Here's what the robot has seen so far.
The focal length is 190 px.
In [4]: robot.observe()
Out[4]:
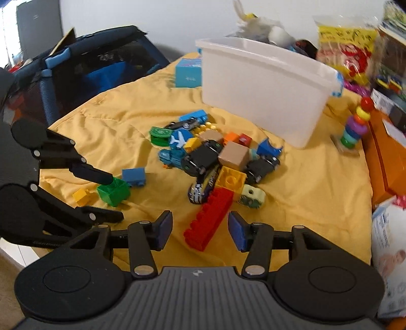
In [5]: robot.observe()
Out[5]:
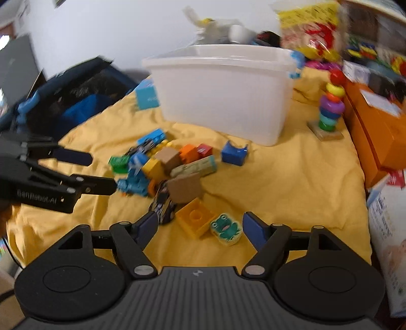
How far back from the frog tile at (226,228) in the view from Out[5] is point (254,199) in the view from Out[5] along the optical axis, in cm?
Something like 3.2 cm.
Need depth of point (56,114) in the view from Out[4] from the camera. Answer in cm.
Looks like 41.2 cm.
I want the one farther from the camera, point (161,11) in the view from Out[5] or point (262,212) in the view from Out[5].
Point (161,11) in the view from Out[5] is the more distant one.
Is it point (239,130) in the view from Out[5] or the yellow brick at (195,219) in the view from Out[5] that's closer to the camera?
It's the yellow brick at (195,219) in the view from Out[5].
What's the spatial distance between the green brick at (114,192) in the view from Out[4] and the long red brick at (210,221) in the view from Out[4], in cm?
About 12.0 cm.
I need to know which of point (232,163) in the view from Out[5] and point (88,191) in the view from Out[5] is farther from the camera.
I think point (232,163) in the view from Out[5].
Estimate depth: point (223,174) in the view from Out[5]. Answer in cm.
The camera is 26.3 cm from point (223,174) in the view from Out[5].
